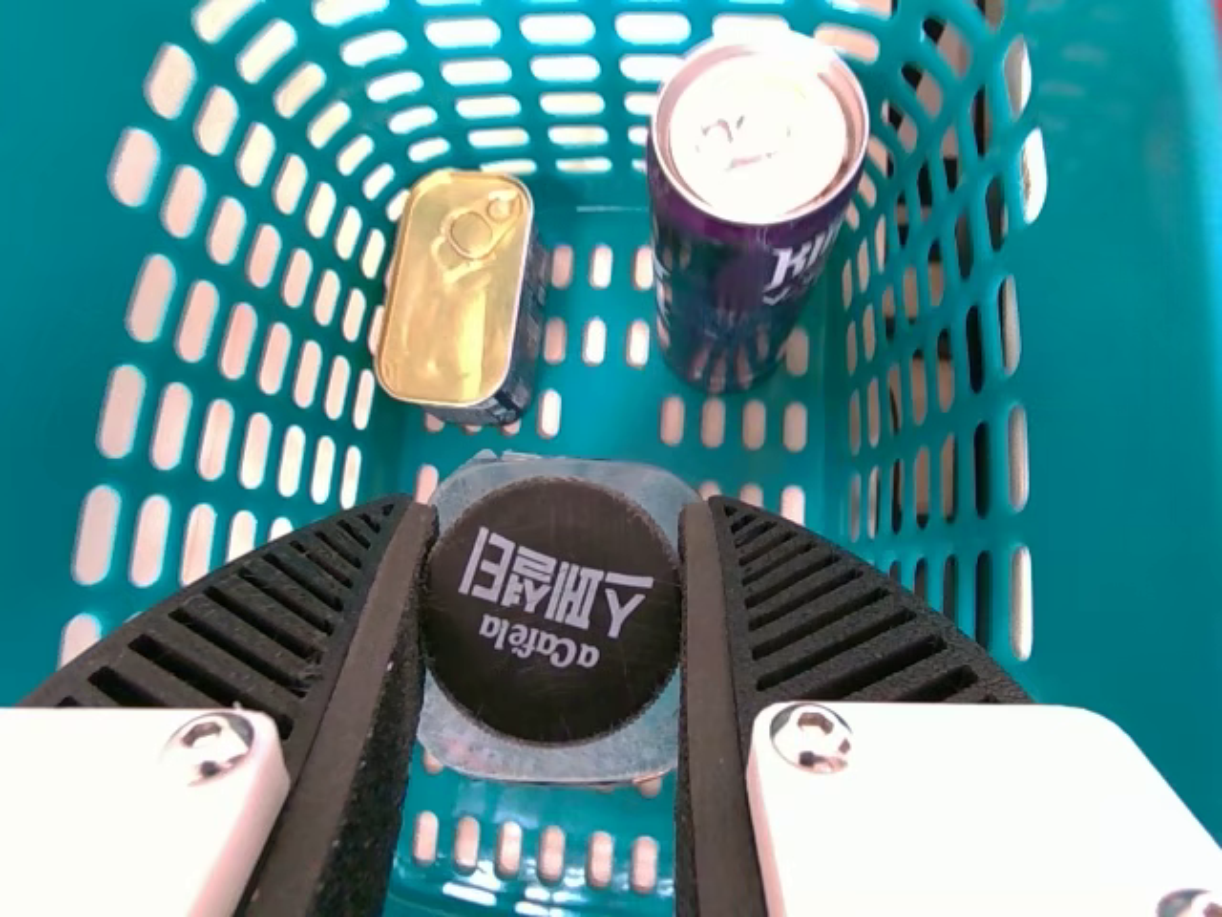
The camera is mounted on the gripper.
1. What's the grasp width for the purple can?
Approx. 5.5 cm
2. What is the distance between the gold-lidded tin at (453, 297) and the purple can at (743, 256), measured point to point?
Approx. 14.5 cm
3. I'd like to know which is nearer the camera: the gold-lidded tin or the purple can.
The purple can
